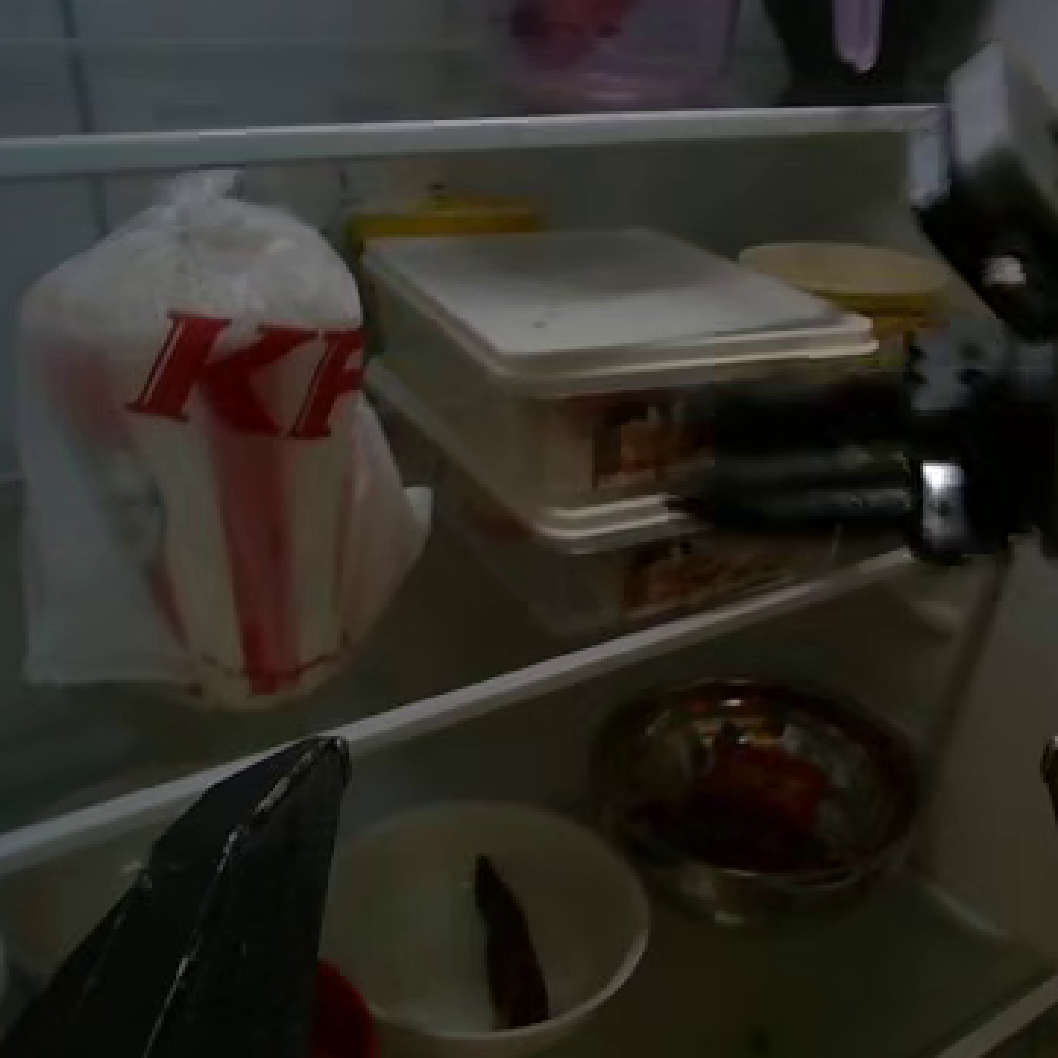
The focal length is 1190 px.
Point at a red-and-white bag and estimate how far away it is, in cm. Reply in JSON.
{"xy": [215, 444], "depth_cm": 34.7}
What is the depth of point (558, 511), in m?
0.417
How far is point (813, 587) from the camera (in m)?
0.497
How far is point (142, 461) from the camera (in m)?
0.345
